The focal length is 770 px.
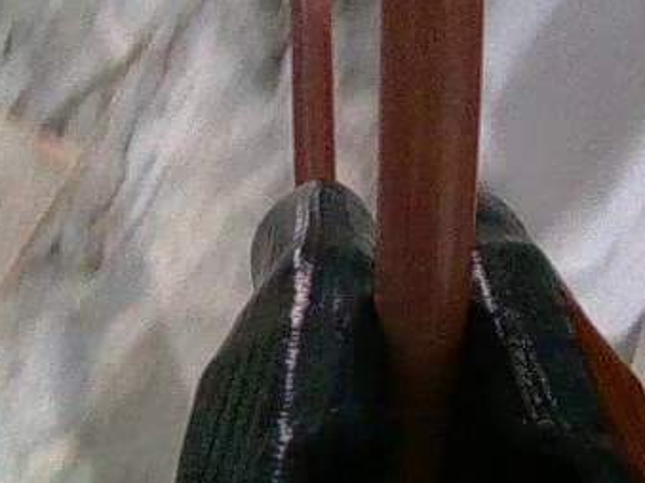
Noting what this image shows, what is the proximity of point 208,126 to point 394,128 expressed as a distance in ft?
2.59

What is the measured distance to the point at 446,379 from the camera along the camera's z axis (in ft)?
0.22

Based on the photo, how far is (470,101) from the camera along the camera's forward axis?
0.06m

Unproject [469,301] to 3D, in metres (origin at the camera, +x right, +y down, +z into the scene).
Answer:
(0.013, 0.005, 0.067)

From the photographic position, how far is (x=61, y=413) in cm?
74.0

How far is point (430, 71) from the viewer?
60mm

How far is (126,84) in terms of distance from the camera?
0.86m

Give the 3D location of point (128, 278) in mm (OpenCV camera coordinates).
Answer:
(-195, 37, 781)

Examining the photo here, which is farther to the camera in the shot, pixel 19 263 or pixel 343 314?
pixel 19 263

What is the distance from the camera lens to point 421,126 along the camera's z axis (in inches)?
2.40

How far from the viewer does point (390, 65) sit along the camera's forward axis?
0.06m

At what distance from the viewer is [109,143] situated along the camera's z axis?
83.3 cm

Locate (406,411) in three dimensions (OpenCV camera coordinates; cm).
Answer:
(0.7, 1.5, 6.8)

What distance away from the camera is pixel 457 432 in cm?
6.8

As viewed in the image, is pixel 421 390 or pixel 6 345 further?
pixel 6 345

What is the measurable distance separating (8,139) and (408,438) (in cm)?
85.8

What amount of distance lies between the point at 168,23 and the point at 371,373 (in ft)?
2.88

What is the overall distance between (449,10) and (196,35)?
0.85 metres

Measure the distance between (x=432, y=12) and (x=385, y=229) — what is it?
1.8 centimetres

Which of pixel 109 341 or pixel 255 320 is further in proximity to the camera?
pixel 109 341
